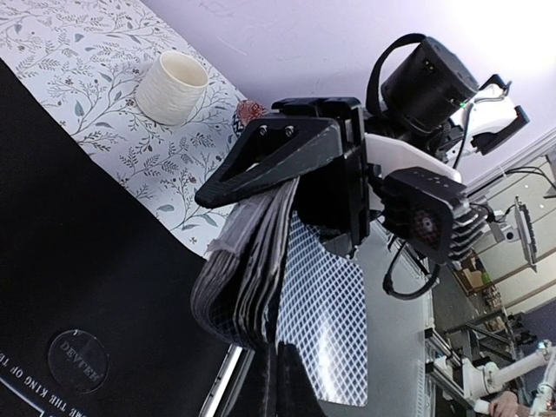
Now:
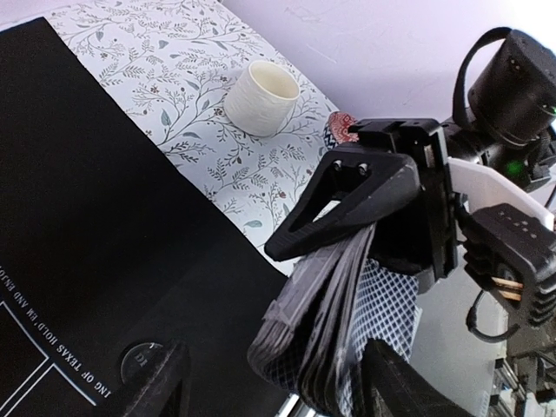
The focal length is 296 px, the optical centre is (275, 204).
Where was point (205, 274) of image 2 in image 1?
[121, 259]
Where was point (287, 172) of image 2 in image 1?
[197, 158]
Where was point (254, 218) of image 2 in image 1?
[166, 203]
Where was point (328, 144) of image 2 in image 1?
[237, 131]
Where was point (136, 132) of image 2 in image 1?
[51, 123]
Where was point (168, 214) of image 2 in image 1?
[82, 201]
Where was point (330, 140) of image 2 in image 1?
[238, 126]
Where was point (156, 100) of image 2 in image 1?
[70, 91]
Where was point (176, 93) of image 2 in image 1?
[90, 85]
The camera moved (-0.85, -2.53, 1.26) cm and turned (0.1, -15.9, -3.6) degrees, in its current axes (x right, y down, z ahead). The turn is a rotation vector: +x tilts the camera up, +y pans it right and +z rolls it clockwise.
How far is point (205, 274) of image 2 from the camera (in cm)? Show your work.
Match in image 1: (121, 259)
Lens distortion: too large to triangulate
Depth ~ 31.5 cm
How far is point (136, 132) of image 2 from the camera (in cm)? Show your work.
Match in image 1: (51, 123)
Lens distortion: too large to triangulate
Depth ~ 35.1 cm
